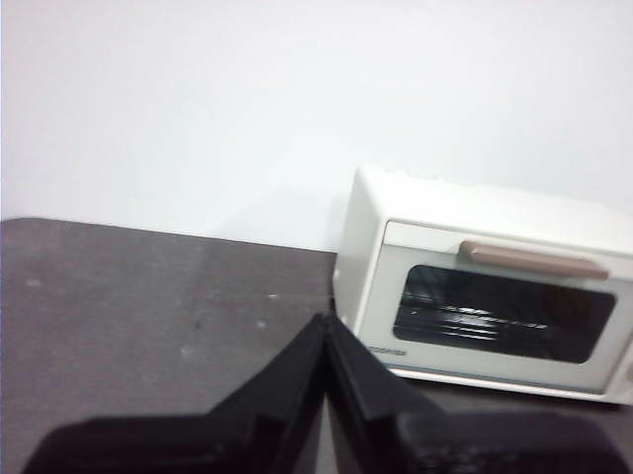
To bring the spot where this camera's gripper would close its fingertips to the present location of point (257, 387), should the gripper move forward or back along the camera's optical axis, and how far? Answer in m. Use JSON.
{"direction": "back", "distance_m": 0.035}

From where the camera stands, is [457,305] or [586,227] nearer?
[457,305]

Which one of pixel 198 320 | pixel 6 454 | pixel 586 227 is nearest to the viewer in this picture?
pixel 6 454

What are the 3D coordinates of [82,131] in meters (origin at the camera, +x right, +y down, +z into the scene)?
(-0.372, -0.163, 0.696)

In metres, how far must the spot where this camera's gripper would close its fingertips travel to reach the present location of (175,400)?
0.353

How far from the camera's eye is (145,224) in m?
0.762

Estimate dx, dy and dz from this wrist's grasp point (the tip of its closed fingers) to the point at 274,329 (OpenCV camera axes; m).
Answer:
(-0.063, 0.086, 0.441)

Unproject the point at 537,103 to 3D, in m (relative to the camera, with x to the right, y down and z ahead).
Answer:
(0.349, -0.220, 0.738)

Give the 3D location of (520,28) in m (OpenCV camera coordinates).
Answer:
(0.302, -0.322, 0.693)

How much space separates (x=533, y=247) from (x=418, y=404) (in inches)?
15.32

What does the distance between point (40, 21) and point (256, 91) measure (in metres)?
0.315

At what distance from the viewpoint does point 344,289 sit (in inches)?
21.45

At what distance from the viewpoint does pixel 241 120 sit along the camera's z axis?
71.4 centimetres

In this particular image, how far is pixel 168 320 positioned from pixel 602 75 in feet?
2.480

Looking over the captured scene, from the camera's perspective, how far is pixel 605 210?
60.8 cm

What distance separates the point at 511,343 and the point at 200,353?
334mm

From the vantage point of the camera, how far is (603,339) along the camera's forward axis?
477 mm

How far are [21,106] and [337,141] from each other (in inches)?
18.95

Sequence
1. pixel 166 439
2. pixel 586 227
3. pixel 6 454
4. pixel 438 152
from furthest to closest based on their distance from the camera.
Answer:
pixel 438 152
pixel 586 227
pixel 6 454
pixel 166 439

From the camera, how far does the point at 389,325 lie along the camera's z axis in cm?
46.1

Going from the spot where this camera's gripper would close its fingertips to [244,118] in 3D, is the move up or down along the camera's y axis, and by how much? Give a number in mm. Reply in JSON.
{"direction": "up", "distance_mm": 220}

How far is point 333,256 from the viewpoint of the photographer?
2.661 feet

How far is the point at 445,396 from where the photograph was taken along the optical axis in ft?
1.652

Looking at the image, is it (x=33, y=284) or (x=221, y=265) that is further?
(x=221, y=265)

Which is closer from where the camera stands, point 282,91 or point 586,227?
point 586,227

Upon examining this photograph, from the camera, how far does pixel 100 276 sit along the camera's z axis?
0.600 m

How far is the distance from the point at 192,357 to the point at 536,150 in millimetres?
644
